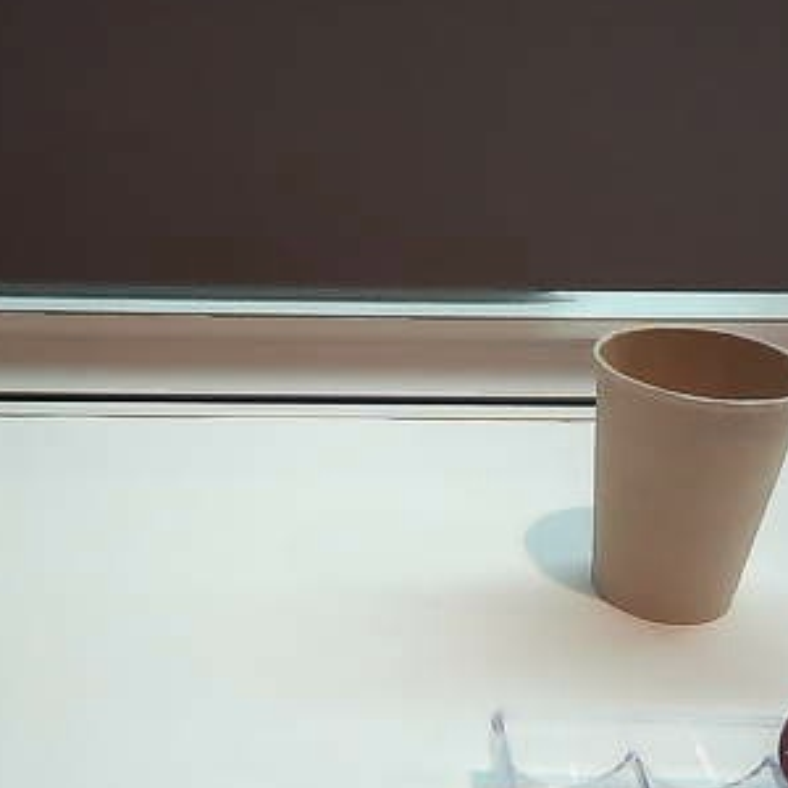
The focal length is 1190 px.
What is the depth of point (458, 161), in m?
0.681
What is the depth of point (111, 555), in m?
0.466
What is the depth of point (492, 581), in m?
0.455
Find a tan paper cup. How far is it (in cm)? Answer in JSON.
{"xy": [700, 403], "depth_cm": 39.3}
